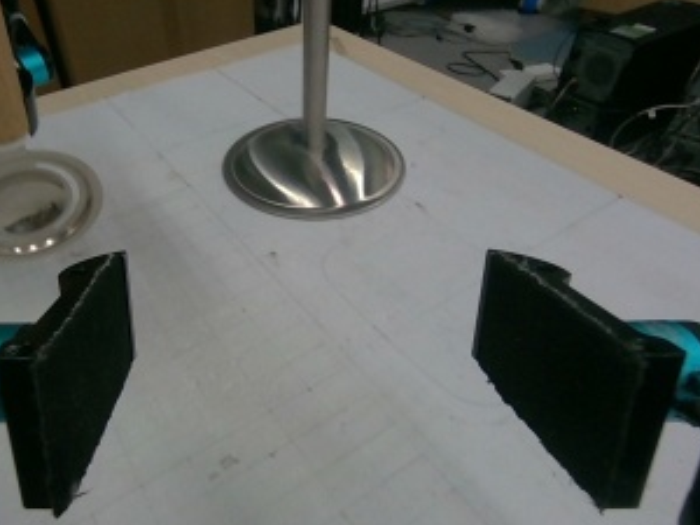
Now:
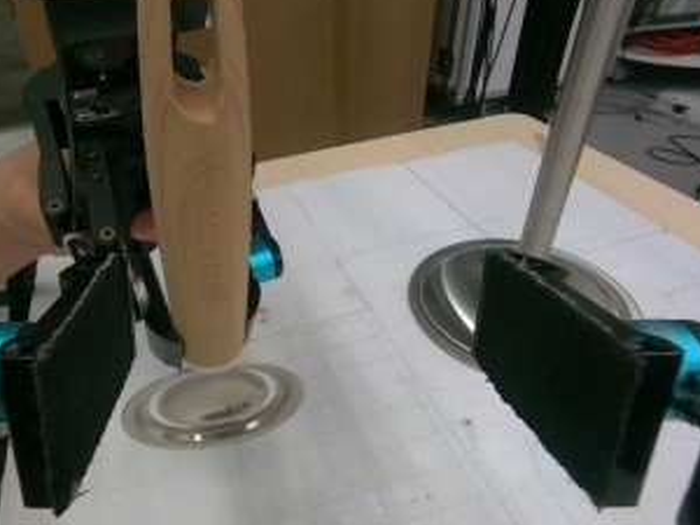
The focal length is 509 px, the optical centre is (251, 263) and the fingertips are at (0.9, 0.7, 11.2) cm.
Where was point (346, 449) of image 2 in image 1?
[175, 291]
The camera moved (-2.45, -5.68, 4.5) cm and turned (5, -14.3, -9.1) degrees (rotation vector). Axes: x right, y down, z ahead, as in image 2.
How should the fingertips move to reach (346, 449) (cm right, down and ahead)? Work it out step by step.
Same point in image 1: (175, 291)
Lens distortion: small
Corrected for the turn = (175, 291) rotated by (-5, 14.3, 9.1) degrees = (295, 333)
Shift in y = 333 - 449 = -116 px
Pixels from centre = 333 - 263 = 70 px
Depth = (focal length * move down - pixels from centre * move ahead) / shift = (509 * (-5.68) - 70 * 4.5) / (-116) = (-2891.12 - 315) / (-116) = -3206.12 / (-116) = 27.6 cm
Right of the camera = (x - centre x) * depth / focal length = (346 - 251) * 27.6 / 509 = 5.2 cm
Down from the camera = (y - centre y) * depth / focal length = (449 - 263) * 27.6 / 509 = 10.1 cm
Offset = (right, down, depth) - fingertips = (5.2, 10.1, 27.6) - (0.9, 0.7, 11.2) = (4.3, 9.4, 16.4) cm
If I closed now, would that point be between the fingertips? no
